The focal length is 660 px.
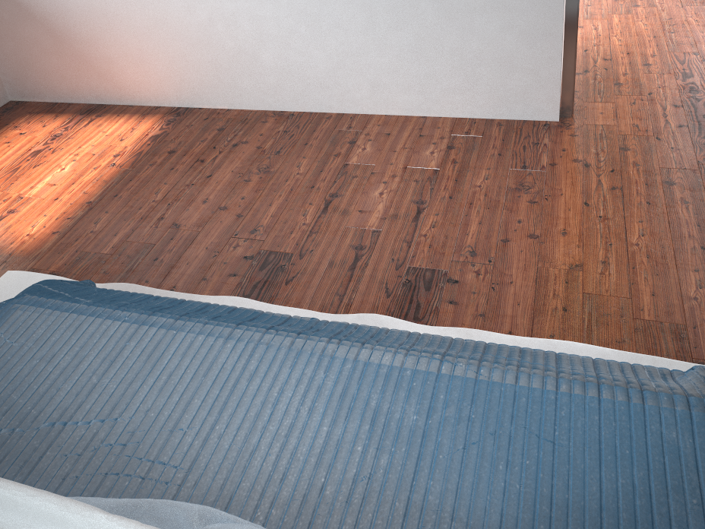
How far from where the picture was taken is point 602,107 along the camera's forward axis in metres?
2.84

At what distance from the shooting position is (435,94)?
9.43 ft

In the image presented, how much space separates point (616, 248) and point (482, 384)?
961 mm

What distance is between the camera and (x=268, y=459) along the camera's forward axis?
1.37 metres

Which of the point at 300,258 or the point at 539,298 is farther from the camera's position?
the point at 300,258

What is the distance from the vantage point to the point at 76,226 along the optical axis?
102 inches

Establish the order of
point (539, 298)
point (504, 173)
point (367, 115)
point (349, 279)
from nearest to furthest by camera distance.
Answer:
point (539, 298) < point (349, 279) < point (504, 173) < point (367, 115)

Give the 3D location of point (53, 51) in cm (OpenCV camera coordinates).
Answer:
(-158, -111, 333)

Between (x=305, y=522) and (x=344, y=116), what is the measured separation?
211cm

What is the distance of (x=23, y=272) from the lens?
2.38 m

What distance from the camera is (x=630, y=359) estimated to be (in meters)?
1.81

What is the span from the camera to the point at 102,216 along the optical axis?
264cm

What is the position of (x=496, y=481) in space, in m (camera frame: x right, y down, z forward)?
(0.26, 0.38, 1.29)

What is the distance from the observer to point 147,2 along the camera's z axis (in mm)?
2978

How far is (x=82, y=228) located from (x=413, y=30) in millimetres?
1566

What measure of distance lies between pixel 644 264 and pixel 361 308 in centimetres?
88

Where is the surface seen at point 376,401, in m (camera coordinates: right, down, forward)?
(0.05, 0.27, 1.44)

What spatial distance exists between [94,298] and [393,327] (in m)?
0.83

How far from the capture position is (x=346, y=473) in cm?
133

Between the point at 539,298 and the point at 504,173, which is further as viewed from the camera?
the point at 504,173

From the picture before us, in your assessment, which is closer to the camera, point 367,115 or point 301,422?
point 301,422

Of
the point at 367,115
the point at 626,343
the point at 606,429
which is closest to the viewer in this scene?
the point at 606,429

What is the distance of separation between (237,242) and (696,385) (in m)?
1.51
